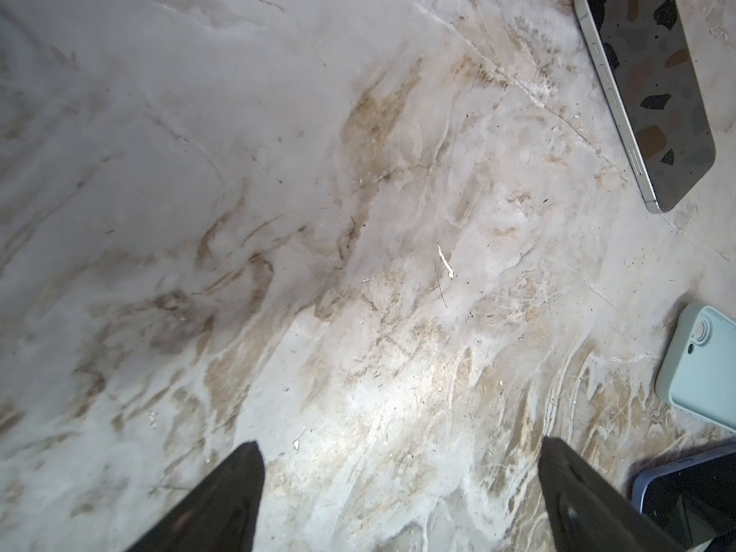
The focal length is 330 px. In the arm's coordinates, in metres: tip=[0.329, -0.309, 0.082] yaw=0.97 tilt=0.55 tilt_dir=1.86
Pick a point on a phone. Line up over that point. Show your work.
Phone: at (660, 95)
Where the gripper would land: (347, 378)
Offset right in the picture: about 0.199 m
Offset up in the picture: about 0.151 m
Picture right, in the arm's axes = (cos(yaw), sin(yaw)) = (cos(0.97), sin(0.97)) = (0.565, 0.825)
Picture up, in the arm's axes = (-sin(yaw), cos(yaw)) = (-0.825, 0.565)
Move = offset right * picture right + offset up * picture up = 0.199 * (0.565, 0.825) + 0.151 * (-0.825, 0.565) = (-0.012, 0.249) m
Goal = tip + move = (0.329, -0.309) + (-0.012, 0.249) = (0.317, -0.060) m
Distance to move = sqrt((-0.012)^2 + 0.249^2) = 0.249 m
Lined up to begin with (within 0.02 m)? 0.249 >= 0.02, so no
